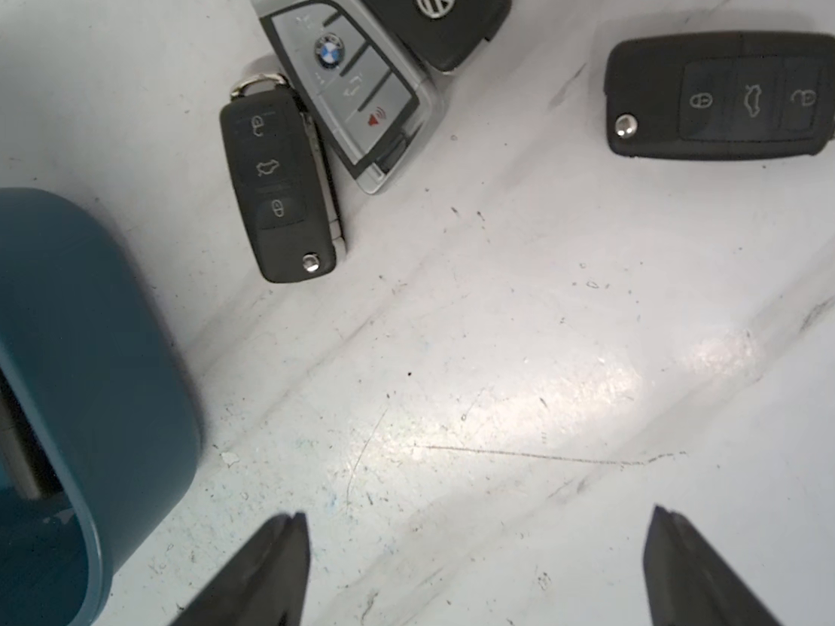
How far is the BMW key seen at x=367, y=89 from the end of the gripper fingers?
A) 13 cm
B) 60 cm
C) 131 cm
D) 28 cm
A)
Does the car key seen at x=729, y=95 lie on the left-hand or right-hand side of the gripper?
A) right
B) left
A)
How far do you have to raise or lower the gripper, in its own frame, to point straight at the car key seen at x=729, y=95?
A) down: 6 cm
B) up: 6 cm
B)
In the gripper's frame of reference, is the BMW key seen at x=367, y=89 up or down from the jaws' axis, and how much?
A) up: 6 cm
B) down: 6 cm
A)
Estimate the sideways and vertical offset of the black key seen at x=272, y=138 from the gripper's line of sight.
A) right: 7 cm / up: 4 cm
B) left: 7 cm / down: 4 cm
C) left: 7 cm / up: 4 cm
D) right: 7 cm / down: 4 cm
C)
